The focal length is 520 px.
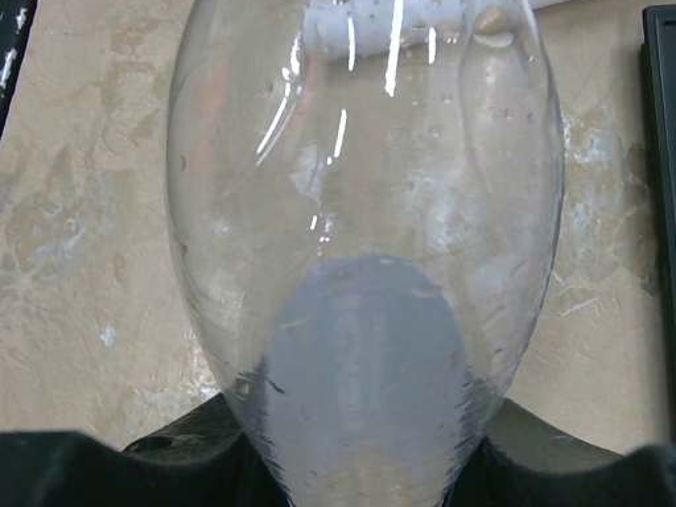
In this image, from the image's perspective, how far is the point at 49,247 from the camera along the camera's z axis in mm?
244

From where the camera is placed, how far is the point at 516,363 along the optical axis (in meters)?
0.234

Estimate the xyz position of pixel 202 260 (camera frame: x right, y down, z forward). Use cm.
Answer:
(-6.2, 0.4, 24.2)

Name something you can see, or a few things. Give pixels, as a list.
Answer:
- bottle (366, 225)

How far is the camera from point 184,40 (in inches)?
9.86

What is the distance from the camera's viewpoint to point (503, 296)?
0.242 m

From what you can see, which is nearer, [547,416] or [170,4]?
[547,416]

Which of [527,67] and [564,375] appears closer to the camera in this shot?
[564,375]

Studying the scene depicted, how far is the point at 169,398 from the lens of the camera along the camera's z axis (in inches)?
9.30

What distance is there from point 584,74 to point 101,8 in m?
0.226

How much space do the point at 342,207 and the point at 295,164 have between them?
0.099ft

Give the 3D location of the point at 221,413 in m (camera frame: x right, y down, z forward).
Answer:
(-0.020, 0.028, 0.090)

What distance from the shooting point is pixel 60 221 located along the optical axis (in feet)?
0.804

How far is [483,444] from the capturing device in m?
0.073

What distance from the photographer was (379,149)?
0.246 meters

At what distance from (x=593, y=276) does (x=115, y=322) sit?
0.721ft

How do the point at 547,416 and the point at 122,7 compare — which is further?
the point at 122,7

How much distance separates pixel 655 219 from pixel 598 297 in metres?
0.045
